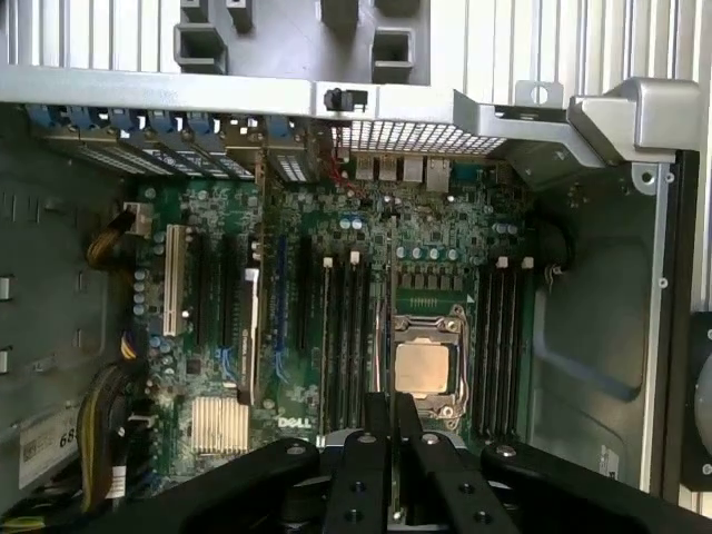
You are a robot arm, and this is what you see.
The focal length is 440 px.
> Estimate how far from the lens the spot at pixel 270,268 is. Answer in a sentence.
The camera is 30 centimeters from the spot at pixel 270,268.
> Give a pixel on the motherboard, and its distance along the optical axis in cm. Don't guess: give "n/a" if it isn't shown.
300,335, 35 centimeters
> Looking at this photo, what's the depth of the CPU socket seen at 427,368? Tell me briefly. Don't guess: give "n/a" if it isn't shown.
Estimated at 35 centimeters.
